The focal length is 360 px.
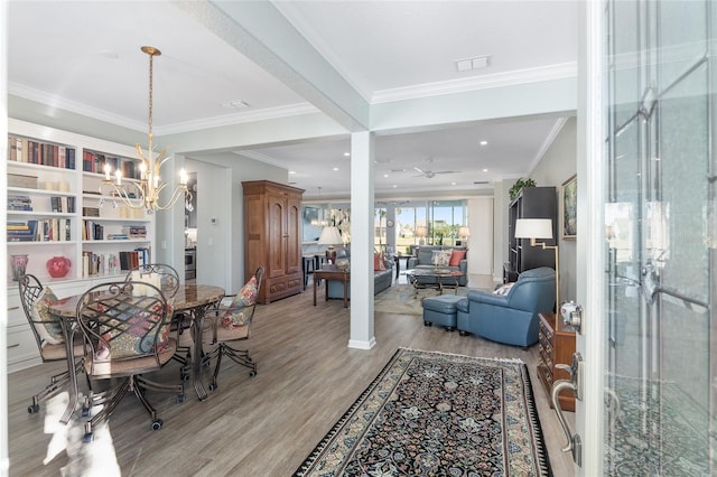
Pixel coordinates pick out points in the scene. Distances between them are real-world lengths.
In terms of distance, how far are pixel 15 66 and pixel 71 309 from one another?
254cm

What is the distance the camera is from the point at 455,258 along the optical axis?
31.1 ft

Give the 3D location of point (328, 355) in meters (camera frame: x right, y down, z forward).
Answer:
(-0.32, 1.27, 3.93)

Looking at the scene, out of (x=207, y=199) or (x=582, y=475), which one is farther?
(x=207, y=199)

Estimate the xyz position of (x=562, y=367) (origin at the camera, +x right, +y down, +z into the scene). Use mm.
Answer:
(577, 365, 1019)

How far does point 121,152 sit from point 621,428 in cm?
555

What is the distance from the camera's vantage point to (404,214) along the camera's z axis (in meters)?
13.8

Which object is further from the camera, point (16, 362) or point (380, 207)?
point (380, 207)

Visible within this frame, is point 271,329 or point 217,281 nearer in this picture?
point 271,329

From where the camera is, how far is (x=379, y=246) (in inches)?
558

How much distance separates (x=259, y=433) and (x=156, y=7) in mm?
2973

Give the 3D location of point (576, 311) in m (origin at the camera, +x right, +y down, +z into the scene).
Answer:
(0.56, 0.19, 0.92)

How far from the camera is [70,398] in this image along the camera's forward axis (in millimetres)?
2848

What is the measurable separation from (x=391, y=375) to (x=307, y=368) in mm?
829

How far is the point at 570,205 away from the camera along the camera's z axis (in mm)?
4383

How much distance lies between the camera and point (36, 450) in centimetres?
220

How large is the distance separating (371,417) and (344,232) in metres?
12.3

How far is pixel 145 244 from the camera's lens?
5184 mm

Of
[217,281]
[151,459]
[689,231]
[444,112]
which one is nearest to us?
[689,231]

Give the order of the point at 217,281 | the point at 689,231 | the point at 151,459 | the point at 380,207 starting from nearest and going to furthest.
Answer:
the point at 689,231
the point at 151,459
the point at 217,281
the point at 380,207

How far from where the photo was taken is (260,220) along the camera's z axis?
6676mm

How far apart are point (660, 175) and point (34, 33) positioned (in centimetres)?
403

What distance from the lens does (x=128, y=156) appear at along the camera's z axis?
4781mm
